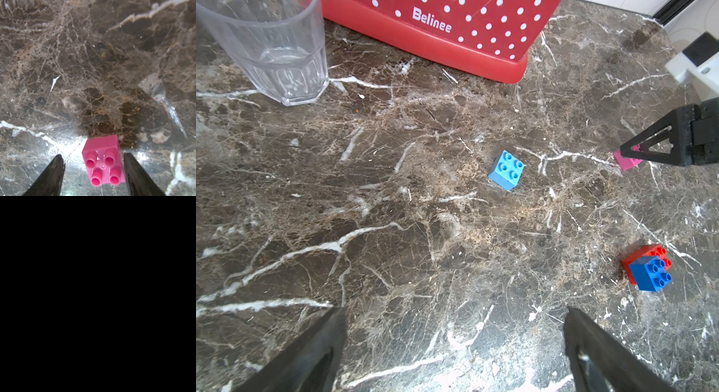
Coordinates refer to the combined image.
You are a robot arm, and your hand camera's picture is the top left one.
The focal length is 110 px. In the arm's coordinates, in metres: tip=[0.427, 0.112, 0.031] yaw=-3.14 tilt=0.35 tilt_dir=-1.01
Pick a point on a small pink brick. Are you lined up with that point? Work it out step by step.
Small pink brick: at (104, 160)
Where the gripper would land: (94, 160)
Offset right in the image ≈ 0.009 m
Offset up in the image ≈ 0.002 m
Image right, in the arm's axes = (cos(yaw), sin(yaw)) = (cos(-3.14), sin(-3.14)) = (-1.000, -0.002)
Image up, in the arm's axes = (-sin(yaw), cos(yaw)) = (0.002, -1.000)
Move = offset right * image right + offset up * image up = 0.009 * (-1.000, -0.002) + 0.002 * (0.002, -1.000) = (-0.009, -0.002) m
New position = tip + move = (0.427, 0.112) + (-0.009, -0.002) = (0.418, 0.110) m
Distance to move = sqrt((-0.009)^2 + (-0.002)^2) = 0.009 m
Lined up (within 0.02 m)? 0.009 < 0.02, so yes
